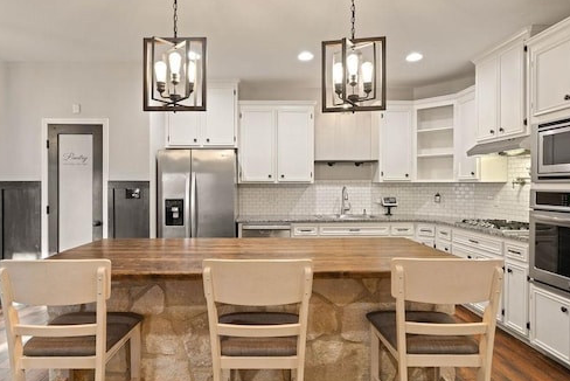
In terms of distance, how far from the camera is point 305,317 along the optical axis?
155 cm

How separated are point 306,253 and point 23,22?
10.0 ft

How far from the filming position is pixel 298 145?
4765mm

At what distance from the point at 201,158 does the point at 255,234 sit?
1081mm

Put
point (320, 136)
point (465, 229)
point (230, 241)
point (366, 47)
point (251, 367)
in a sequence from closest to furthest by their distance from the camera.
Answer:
point (251, 367) < point (366, 47) < point (230, 241) < point (465, 229) < point (320, 136)

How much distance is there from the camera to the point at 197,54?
80.0 inches

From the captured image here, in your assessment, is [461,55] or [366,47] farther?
[461,55]

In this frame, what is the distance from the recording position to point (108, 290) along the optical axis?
155cm

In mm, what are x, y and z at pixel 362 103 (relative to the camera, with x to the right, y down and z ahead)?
(435, -492, 2137)

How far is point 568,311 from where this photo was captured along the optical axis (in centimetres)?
263

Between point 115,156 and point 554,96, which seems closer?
point 554,96

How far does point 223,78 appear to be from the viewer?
179 inches

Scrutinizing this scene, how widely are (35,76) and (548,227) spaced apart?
511cm

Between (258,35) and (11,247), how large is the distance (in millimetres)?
3568

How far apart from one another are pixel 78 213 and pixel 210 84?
6.94 ft

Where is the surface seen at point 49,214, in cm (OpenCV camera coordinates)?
(-263, 27, 409)

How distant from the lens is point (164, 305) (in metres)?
2.01

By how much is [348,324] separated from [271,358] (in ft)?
2.08

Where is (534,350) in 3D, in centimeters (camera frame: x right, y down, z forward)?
(196, 125, 306)

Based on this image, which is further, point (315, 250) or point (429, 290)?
point (315, 250)

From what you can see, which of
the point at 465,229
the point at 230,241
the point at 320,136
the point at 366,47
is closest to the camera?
the point at 366,47

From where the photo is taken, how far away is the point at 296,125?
15.6ft

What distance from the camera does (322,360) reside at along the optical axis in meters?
2.06
